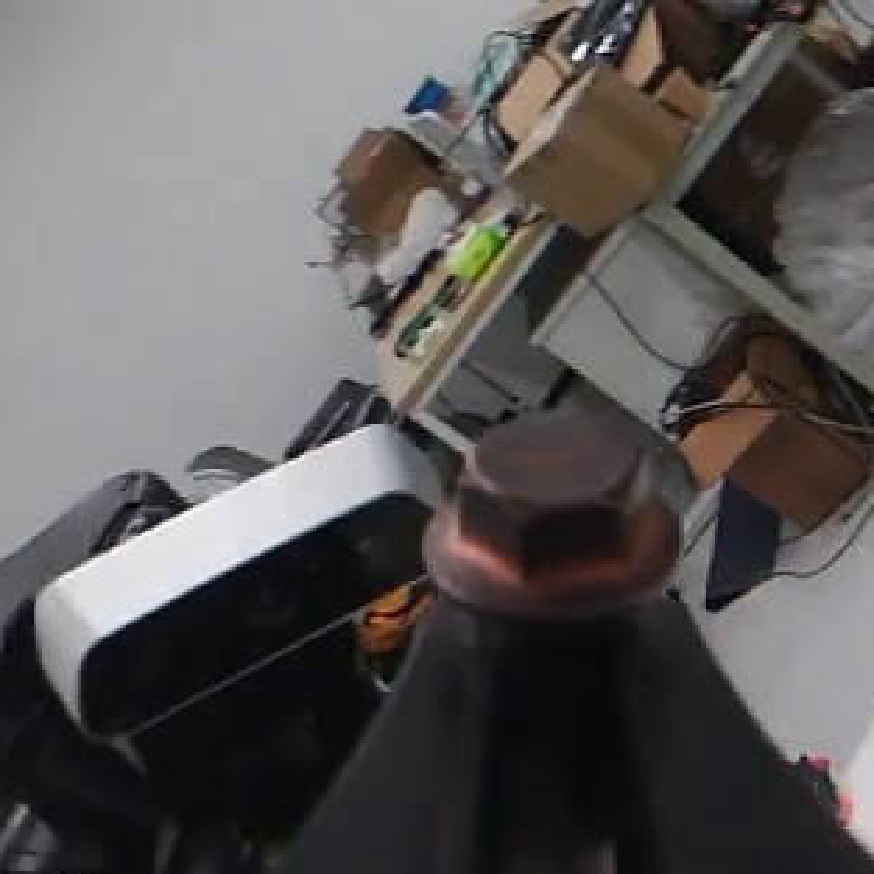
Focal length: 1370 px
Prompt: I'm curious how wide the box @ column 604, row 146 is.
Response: 0.24 m

